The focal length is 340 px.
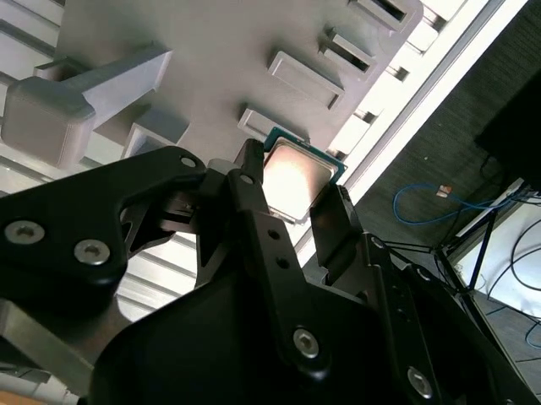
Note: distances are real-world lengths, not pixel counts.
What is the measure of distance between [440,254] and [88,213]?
4.474 feet

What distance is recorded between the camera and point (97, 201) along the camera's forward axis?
0.255ft

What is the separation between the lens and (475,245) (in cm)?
122.7

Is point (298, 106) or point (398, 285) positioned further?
point (298, 106)

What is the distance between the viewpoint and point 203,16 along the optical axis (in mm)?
232

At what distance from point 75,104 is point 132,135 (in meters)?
0.107

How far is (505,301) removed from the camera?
1396mm

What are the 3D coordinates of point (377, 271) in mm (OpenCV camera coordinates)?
(32, 21, 98)

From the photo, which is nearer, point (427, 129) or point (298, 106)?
point (298, 106)

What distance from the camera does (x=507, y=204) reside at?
1.183 meters

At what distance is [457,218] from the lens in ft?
4.376

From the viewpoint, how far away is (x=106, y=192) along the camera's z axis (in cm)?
8.1

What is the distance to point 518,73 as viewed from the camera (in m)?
1.042

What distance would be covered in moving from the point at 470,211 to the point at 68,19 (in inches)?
55.87

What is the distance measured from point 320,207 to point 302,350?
0.316 feet

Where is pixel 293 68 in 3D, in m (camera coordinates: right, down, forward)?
(0.017, -0.094, 0.238)

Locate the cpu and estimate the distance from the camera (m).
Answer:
(296, 173), 0.148 m

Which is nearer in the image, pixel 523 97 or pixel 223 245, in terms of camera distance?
pixel 223 245

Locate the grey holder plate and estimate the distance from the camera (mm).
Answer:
(195,51), 244 mm
